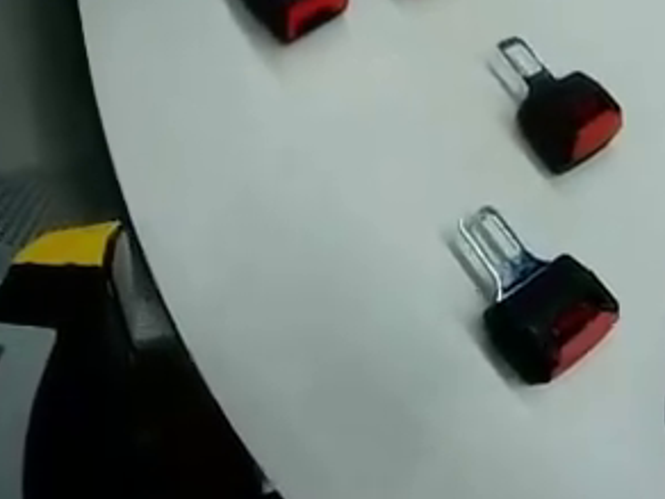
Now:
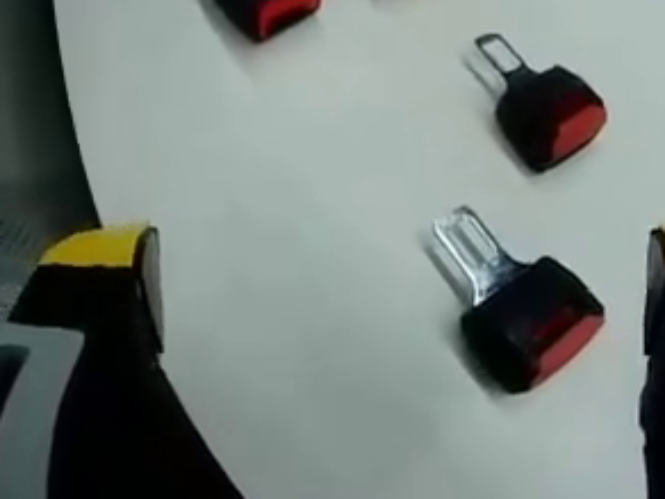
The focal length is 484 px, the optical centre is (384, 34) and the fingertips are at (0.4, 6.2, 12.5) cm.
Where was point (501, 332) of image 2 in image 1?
[523, 326]
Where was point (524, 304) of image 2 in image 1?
[545, 299]
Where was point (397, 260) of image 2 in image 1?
[420, 259]
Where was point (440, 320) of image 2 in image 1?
[463, 314]
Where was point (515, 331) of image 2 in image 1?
[537, 325]
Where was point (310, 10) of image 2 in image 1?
[338, 11]
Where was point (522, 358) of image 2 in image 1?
[543, 351]
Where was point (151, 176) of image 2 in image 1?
[179, 174]
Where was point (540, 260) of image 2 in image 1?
[560, 258]
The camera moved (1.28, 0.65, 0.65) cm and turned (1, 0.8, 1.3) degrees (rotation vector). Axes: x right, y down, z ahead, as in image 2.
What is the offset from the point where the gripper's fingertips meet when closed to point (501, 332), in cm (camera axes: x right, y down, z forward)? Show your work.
In image 1: (523, 326)
Lens distortion: too large to triangulate
Depth by eye: about 17.4 cm
Right of the camera: about 5.0 cm
Down from the camera: about 12.7 cm
From the fingertips = (right, down, depth) - fingertips = (5.0, 12.7, 17.4) - (0.4, 6.2, 12.5) = (4.6, 6.5, 4.9) cm
Between the fingers? no
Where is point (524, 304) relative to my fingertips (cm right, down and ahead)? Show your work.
In image 1: (545, 299)
Lens distortion: too large to triangulate
Depth by eye: about 18.4 cm
Right of the camera: about 6.2 cm
Down from the camera: about 11.9 cm
From the fingertips = (right, down, depth) - fingertips = (6.2, 11.9, 18.4) - (0.4, 6.2, 12.5) = (5.8, 5.7, 5.9) cm
Between the fingers? no
